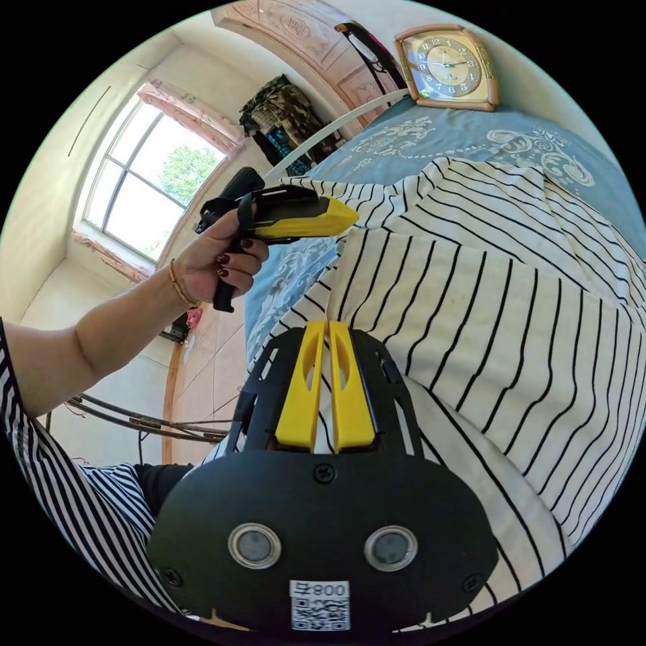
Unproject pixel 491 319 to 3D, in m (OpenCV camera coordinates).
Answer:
(0.145, -0.007, 0.123)

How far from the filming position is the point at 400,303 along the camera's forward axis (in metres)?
0.184

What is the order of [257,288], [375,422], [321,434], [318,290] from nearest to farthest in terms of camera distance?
1. [375,422]
2. [321,434]
3. [318,290]
4. [257,288]

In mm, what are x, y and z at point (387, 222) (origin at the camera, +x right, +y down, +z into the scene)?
(91, -146, 229)

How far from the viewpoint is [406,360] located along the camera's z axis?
15.7cm

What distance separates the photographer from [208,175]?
2.020m

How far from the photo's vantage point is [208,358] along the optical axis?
2.356 metres

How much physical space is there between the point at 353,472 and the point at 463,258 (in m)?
0.208

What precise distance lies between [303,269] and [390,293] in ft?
0.616

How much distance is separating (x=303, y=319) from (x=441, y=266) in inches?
7.33

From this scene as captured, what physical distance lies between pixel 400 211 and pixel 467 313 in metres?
0.172

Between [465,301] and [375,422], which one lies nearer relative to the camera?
[375,422]

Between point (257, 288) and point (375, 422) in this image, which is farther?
point (257, 288)

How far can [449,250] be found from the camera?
16.7 cm

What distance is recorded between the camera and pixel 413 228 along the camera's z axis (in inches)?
8.00

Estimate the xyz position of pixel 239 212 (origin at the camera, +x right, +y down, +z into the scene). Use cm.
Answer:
(-7.6, -10.6, 14.5)

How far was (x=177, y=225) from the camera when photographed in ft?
7.951

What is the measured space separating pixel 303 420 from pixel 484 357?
0.486 feet

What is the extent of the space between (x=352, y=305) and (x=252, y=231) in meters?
0.135

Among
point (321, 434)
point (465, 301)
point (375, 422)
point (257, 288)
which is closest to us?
point (375, 422)

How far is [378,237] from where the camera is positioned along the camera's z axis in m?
0.223

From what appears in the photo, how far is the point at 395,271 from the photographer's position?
199 mm

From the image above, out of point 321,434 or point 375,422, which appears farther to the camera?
point 321,434
